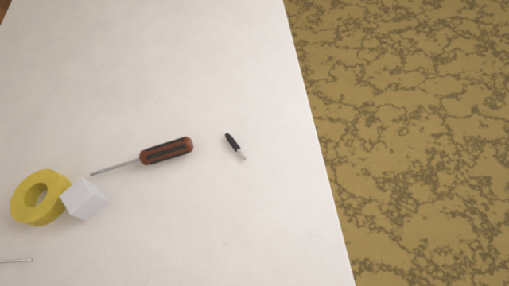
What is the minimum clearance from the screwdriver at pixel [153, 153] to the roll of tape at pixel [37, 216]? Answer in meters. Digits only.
0.033
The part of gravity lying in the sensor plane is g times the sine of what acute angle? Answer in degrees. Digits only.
31
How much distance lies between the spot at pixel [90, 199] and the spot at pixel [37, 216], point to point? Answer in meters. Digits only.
0.074
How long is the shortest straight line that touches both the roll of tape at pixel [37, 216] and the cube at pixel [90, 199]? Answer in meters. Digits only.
0.013
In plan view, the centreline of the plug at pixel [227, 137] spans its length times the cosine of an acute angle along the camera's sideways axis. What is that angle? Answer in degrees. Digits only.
57
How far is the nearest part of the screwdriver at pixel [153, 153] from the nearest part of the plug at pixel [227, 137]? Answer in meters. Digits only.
0.041
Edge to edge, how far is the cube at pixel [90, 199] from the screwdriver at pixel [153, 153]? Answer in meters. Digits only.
0.011
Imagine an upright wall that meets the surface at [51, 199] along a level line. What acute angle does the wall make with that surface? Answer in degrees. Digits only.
89
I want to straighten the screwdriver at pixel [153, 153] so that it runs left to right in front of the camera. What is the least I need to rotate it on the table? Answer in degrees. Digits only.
13
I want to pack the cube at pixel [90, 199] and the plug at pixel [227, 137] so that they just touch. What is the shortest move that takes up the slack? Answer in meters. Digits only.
0.161
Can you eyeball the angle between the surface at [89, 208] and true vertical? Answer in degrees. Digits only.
0
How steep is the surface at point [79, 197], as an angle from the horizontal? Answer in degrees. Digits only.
1
